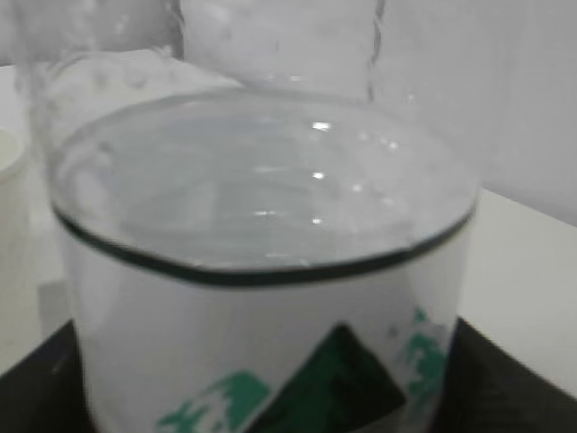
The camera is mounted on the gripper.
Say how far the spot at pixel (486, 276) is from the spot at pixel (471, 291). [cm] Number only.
1.7
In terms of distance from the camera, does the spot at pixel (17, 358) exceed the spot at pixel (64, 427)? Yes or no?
Yes.
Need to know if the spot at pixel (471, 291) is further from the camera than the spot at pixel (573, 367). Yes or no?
Yes.
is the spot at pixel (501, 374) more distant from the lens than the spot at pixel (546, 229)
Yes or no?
No.
